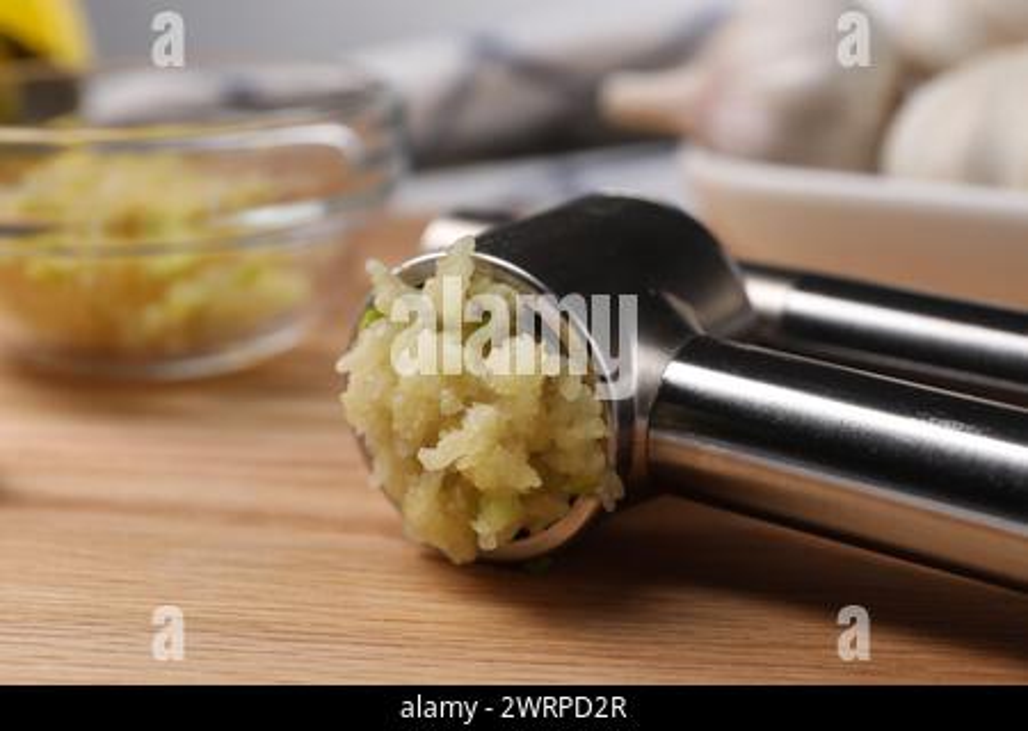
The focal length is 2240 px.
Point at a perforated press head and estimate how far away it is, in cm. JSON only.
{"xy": [613, 270], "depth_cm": 24.7}
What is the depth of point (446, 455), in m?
0.23
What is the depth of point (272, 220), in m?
0.32
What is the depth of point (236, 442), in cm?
29.8
